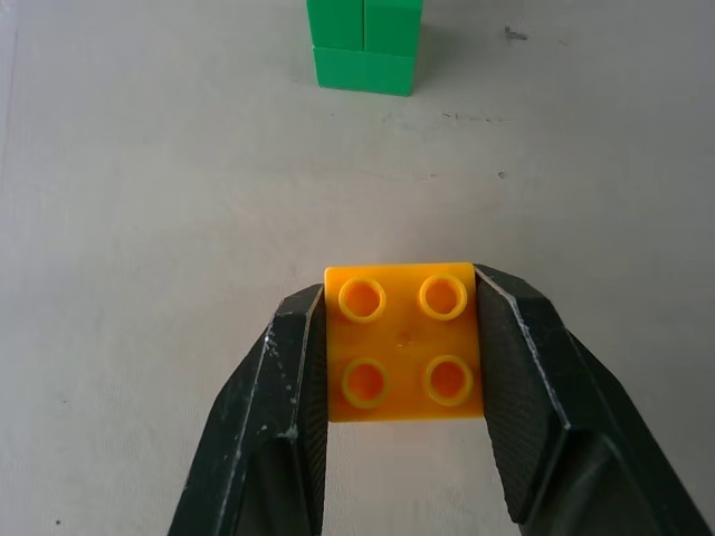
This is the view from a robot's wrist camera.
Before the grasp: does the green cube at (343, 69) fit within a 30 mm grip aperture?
yes
